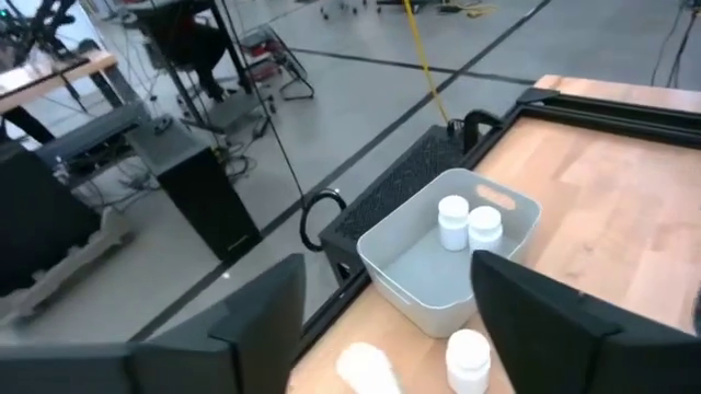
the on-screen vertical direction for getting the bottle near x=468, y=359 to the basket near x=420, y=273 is up
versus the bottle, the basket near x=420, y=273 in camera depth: farther
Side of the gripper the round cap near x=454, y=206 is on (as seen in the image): right
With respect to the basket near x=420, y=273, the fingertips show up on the left side of the frame.
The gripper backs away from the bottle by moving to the left.
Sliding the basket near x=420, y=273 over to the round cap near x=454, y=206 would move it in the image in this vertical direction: up.
